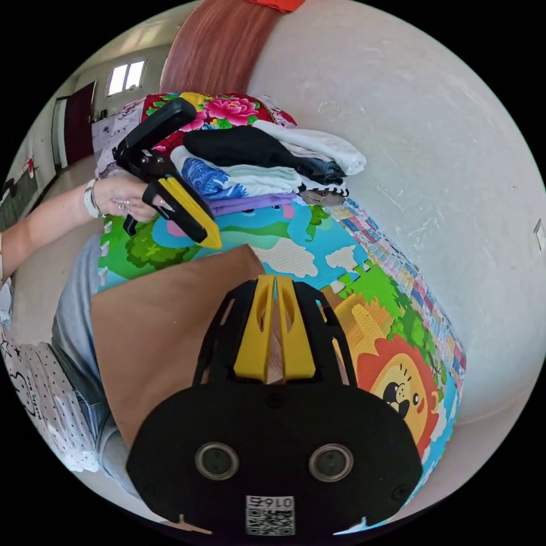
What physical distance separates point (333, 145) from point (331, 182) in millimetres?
211

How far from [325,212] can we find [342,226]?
0.11m

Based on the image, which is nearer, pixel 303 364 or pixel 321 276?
pixel 303 364

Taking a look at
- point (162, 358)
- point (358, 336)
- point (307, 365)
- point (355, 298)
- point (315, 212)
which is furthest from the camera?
point (315, 212)

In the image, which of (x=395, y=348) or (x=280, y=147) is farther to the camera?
(x=280, y=147)

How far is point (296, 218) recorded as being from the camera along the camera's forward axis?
60.6 cm

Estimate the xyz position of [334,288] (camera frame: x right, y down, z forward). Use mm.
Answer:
(173, 31, 443)

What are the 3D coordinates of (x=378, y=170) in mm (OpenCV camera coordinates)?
(635, -654, 720)

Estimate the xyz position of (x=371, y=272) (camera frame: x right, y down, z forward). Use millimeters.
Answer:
(376, -20, 554)

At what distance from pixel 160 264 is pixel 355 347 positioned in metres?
0.52

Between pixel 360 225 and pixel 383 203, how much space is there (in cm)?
25.4

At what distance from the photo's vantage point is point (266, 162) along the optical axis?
1.346 feet

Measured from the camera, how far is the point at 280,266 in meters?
0.43

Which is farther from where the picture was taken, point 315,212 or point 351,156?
point 315,212

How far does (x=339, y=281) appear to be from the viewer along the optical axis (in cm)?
46.8

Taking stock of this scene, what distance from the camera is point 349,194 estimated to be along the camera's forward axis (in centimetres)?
94.4

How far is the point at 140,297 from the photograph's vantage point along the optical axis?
0.25m

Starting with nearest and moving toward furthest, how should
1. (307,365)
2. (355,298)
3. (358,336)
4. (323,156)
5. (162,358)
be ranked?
1. (307,365)
2. (162,358)
3. (358,336)
4. (355,298)
5. (323,156)

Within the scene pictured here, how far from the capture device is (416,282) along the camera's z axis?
0.67m

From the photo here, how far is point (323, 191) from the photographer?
70.8cm

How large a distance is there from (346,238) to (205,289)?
597 millimetres

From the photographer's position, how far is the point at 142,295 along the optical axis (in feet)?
0.83

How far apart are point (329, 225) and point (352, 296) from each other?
1.158 ft
